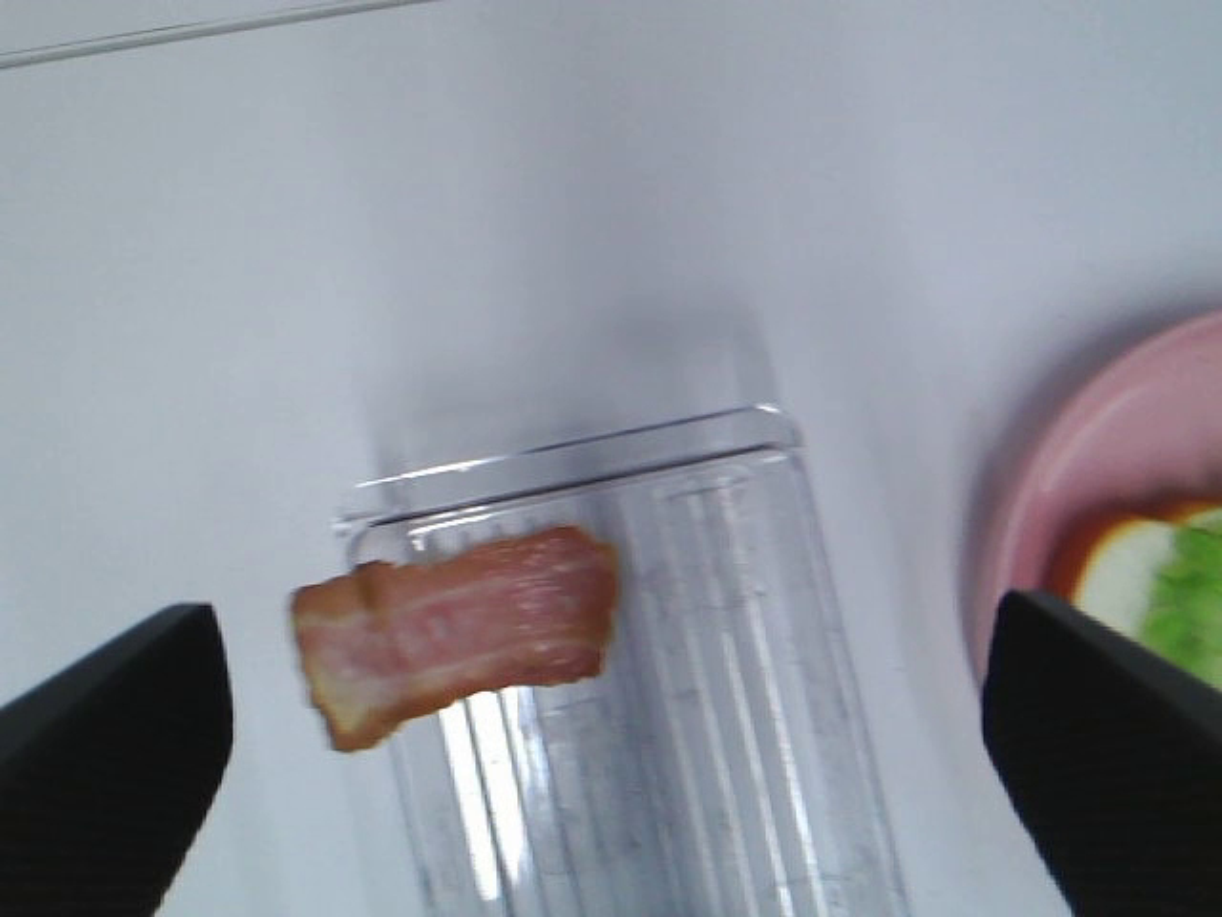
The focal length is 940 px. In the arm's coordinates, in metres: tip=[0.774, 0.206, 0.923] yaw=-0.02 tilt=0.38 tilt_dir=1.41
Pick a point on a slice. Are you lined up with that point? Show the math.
Slice: at (396, 640)
Going straight down, the gripper lands at: (563, 517)
Gap right in the picture ≈ -0.048 m
Gap up in the picture ≈ -0.032 m
Picture right, in the arm's axes = (cos(yaw), sin(yaw)) = (cos(-0.02), sin(-0.02)) = (1.000, -0.020)
Picture up, in the arm's axes = (-sin(yaw), cos(yaw)) = (0.020, 1.000)
Move = gap right * picture right + gap up * picture up = -0.048 * (1.000, -0.020) + (-0.032) * (0.020, 1.000) = (-0.049, -0.031) m
Target = tip + move = (0.774, 0.206) + (-0.049, -0.031) = (0.725, 0.175) m
Length of the move = sqrt((-0.049)^2 + (-0.031)^2) = 0.058 m
Lined up (within 0.02 m)? 0.058 >= 0.02, so no
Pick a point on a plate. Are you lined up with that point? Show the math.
Plate: at (1135, 438)
Going straight down, the gripper lands at: (563, 517)
Gap right in the picture ≈ 0.190 m
Gap up in the picture ≈ 0.029 m
Picture right, in the arm's axes = (cos(yaw), sin(yaw)) = (cos(-0.02), sin(-0.02)) = (1.000, -0.020)
Picture up, in the arm's axes = (-sin(yaw), cos(yaw)) = (0.020, 1.000)
Move = gap right * picture right + gap up * picture up = 0.190 * (1.000, -0.020) + 0.029 * (0.020, 1.000) = (0.191, 0.025) m
Target = tip + move = (0.774, 0.206) + (0.191, 0.025) = (0.965, 0.231) m
Length of the move = sqrt(0.191^2 + 0.025^2) = 0.193 m
Lined up (within 0.02 m)? 0.193 >= 0.02, so no
